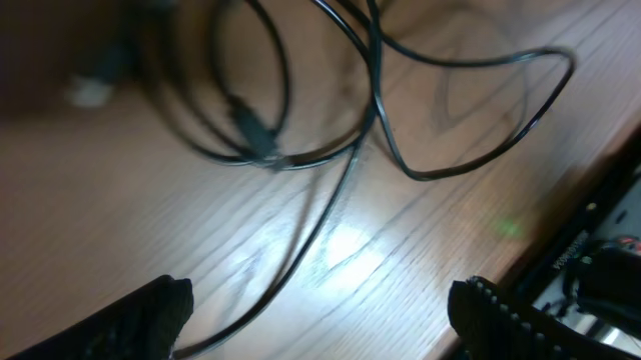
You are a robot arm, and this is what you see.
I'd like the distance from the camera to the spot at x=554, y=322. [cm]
It's about 6.7 centimetres away.
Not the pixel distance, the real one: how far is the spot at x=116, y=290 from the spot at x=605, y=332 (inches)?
17.6 inches
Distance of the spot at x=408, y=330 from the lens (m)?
Somewhere near 0.269 metres.
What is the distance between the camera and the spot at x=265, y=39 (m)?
0.183 metres, roughly.
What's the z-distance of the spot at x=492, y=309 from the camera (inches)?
It's about 3.2 inches away.
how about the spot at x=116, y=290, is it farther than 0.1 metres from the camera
Yep.
